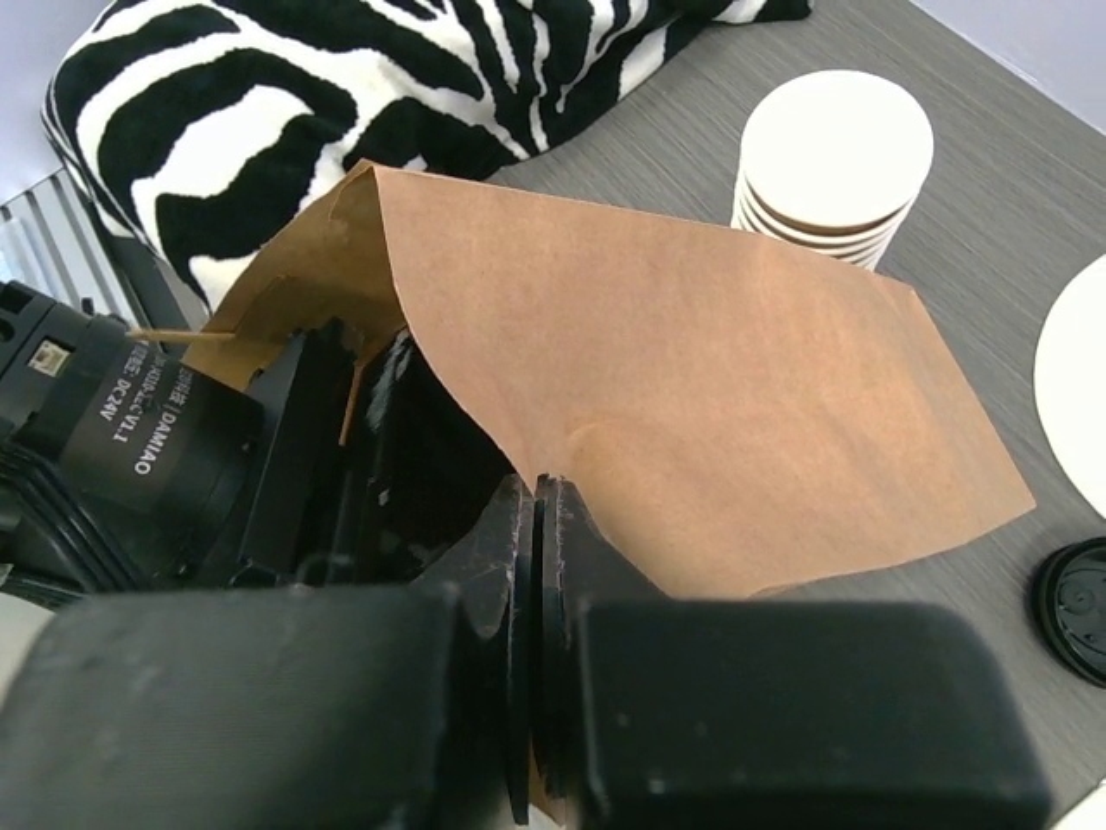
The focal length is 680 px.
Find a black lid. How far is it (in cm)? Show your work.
Pixel: (1068, 587)
Opposite edges: (1069, 547), (1069, 666)
Apparent span = 666 - 547 = 119 px
Physical span ≈ 7.1 cm
Distance = focal length * physical span / apparent span = 680 * 7.1 / 119 = 40.6 cm
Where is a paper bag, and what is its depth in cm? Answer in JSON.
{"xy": [757, 410], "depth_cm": 21.4}
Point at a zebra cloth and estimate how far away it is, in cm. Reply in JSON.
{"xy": [204, 120], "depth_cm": 48.8}
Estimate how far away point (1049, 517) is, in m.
0.446
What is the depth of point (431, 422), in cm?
18.1
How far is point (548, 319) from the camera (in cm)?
17.1
